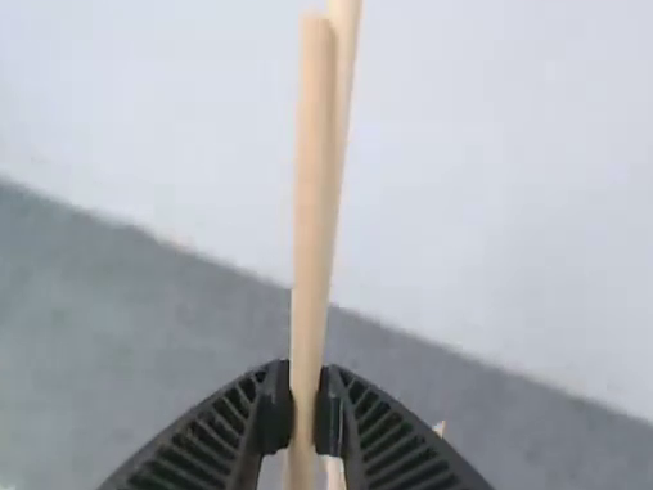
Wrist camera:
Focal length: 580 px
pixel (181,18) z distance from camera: 18.5 inches
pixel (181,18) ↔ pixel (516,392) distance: 16.3 inches
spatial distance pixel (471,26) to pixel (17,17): 15.2 inches
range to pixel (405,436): 3.9 inches
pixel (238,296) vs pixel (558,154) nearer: Pixel (558,154)
